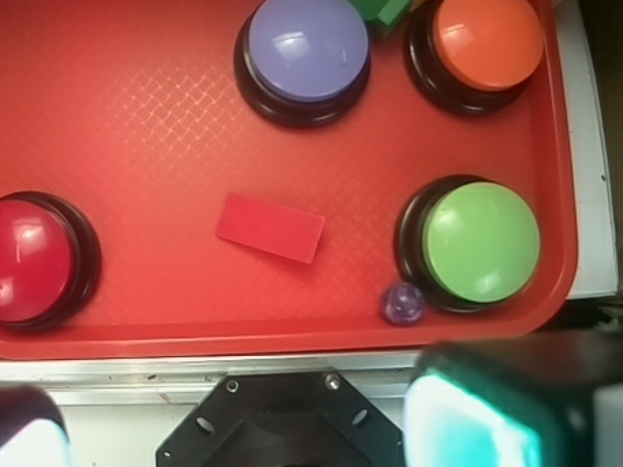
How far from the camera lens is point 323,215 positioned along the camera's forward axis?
29.7 centimetres

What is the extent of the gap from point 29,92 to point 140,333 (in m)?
0.175

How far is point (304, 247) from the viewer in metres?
0.269

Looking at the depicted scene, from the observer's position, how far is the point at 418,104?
314 mm

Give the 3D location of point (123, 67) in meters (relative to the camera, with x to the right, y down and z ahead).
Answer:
(-0.122, -0.110, 0.284)

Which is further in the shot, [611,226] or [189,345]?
[611,226]

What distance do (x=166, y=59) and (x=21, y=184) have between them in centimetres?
12.5

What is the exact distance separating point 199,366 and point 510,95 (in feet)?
0.861

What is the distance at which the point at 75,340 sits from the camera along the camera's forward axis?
0.841 feet

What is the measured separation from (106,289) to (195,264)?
59mm

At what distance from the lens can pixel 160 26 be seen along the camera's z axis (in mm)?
291

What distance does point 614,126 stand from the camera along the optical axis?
0.339 metres

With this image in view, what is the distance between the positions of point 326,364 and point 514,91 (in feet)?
0.695

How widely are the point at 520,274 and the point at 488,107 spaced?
4.33 inches

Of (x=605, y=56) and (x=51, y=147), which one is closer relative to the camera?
(x=51, y=147)

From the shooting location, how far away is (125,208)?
276 millimetres

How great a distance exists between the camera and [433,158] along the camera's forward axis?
1.025 ft

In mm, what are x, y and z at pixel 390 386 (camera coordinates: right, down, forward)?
(51, 97, 289)

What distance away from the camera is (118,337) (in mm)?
263

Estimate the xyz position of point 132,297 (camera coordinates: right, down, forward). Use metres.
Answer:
(-0.112, 0.040, 0.273)
